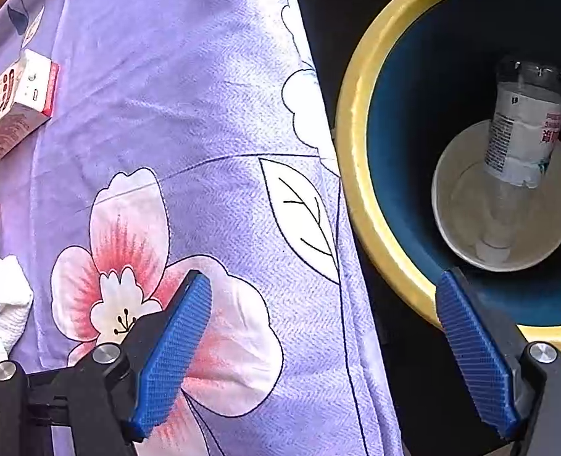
depth to the point at (451, 203) - 29.7 centimetres
line length the point at (100, 208) to the point at (184, 134) - 7.3 centimetres
sensor-to-point at (142, 376) distance - 7.5 centimetres
closest between the point at (428, 240) and the point at (100, 208) - the point at (100, 208)
the point at (506, 368) camera depth - 6.6 centimetres
camera range to the point at (184, 134) - 18.1 centimetres
